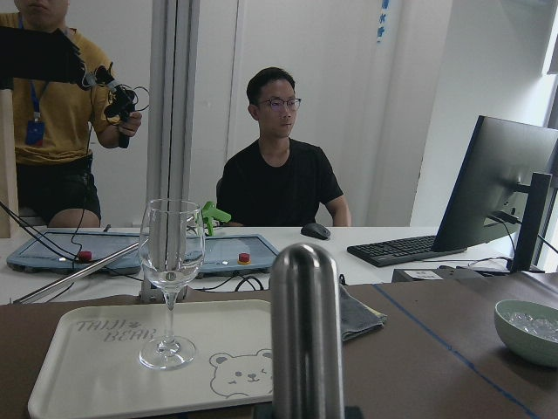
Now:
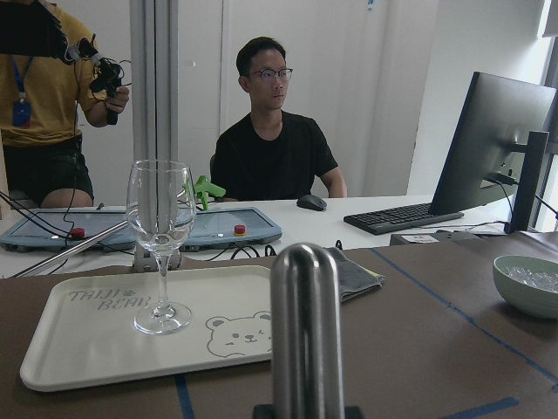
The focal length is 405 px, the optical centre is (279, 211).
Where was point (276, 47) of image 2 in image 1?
[286, 77]
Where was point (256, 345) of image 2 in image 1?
[259, 385]
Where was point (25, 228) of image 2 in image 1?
[33, 248]
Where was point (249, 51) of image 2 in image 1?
[259, 81]
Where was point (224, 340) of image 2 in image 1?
[227, 378]
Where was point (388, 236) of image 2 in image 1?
[391, 269]
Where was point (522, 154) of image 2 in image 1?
[525, 195]
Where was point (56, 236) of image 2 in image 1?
[63, 258]
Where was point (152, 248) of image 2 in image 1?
[160, 285]
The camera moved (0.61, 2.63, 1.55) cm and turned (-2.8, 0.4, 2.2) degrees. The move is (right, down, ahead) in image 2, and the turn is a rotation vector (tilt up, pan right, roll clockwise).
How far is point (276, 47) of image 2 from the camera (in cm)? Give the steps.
Same point in image 1: (286, 77)
Lens distortion: small
Without the rotation = (286, 77) rotated by (2.8, -0.4, -2.2) degrees = (278, 55)
Disparity in y = 55 - 47 = 8 px, too small to triangulate
Depth ≈ 149.1 cm
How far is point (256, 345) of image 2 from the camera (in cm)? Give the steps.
Same point in image 1: (259, 385)
Lens distortion: small
Without the rotation = (259, 385) rotated by (2.8, -0.4, -2.2) degrees = (263, 363)
Disparity in y = 363 - 345 = 18 px
Pixels from centre = 363 - 211 = 152 px
Depth = (focal length * move down - pixels from centre * move ahead) / disparity = (405 * 2.63 - 152 * 1.55) / 18 = (1065.15 - 235.6) / 18 = 829.55 / 18 = 46.1 cm
